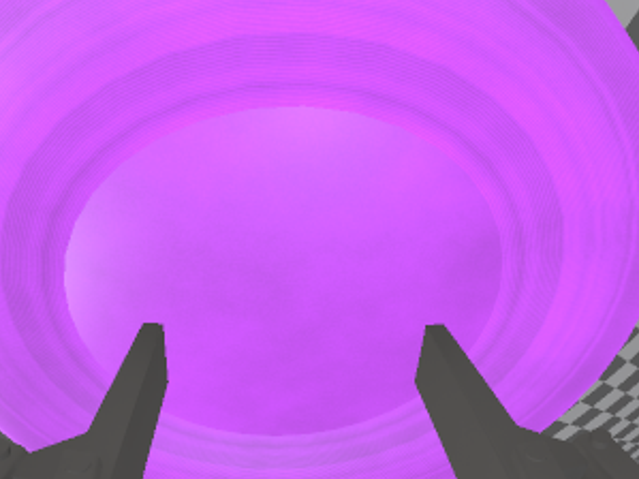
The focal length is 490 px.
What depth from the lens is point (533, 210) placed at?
128mm

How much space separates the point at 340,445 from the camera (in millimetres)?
191

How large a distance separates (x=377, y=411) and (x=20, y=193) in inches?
5.81

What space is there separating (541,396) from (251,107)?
0.15 m

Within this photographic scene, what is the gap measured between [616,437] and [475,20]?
28.9 cm

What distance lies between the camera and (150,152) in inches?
4.31

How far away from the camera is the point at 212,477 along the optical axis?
7.44 inches

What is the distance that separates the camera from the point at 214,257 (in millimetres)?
130

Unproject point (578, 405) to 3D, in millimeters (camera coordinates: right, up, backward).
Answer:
(133, -87, -217)

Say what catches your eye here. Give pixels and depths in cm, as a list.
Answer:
- plate (278, 182): 11.8 cm

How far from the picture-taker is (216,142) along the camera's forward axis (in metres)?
0.11

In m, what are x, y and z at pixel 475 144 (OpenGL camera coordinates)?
(0.039, 0.023, -0.115)

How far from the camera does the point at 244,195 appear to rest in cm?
11.9

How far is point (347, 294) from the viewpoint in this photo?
143mm
